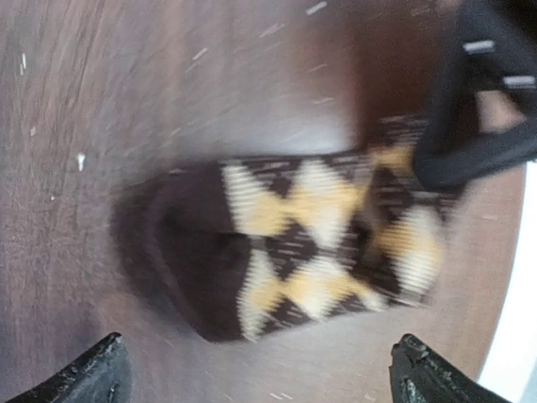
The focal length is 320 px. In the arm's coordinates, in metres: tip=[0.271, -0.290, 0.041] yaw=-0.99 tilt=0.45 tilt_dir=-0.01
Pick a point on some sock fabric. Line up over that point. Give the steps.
Sock fabric: pixel (273, 243)
Where the gripper would land: (244, 325)
Gap right in the image ≈ 0.011 m
Gap up in the image ≈ 0.033 m
Image right, in the arm's axes = (cos(yaw), sin(yaw)) = (cos(-0.99), sin(-0.99)) = (0.549, -0.836)
Image up, in the arm's axes = (-sin(yaw), cos(yaw)) = (0.836, 0.549)
Move = gap right · image right + gap up · image up = 0.011 · (0.549, -0.836) + 0.033 · (0.836, 0.549) = (0.034, 0.009) m
Goal = tip + move = (0.271, -0.290) + (0.034, 0.009) = (0.305, -0.281) m
Length of the move = √(0.034² + 0.009²) = 0.035 m
Lined up before moving (within 0.02 m)? 0.035 ≥ 0.02, so no
